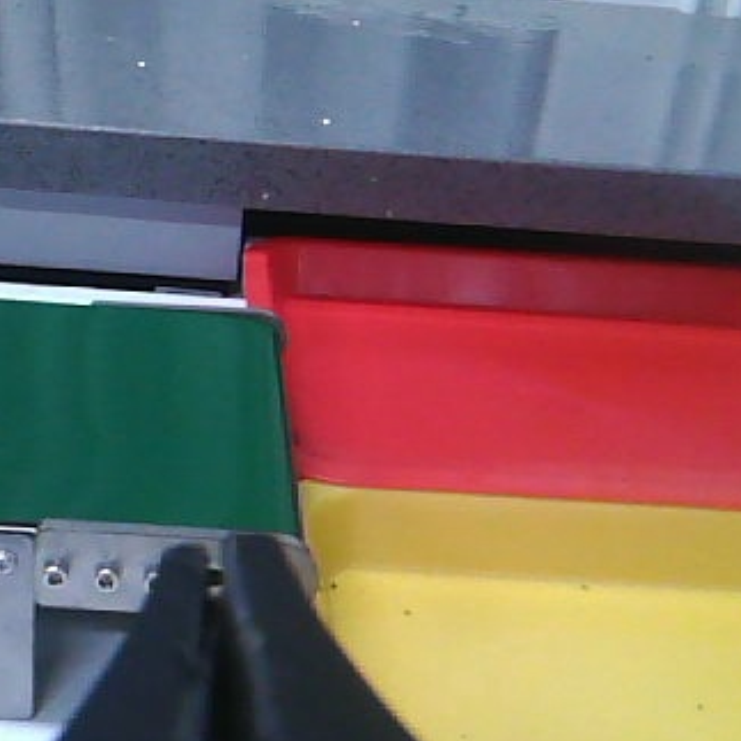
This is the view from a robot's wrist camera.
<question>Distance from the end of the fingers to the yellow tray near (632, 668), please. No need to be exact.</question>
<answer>The gap is 12 inches.</answer>
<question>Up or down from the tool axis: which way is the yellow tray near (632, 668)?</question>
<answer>Move the gripper down.</answer>
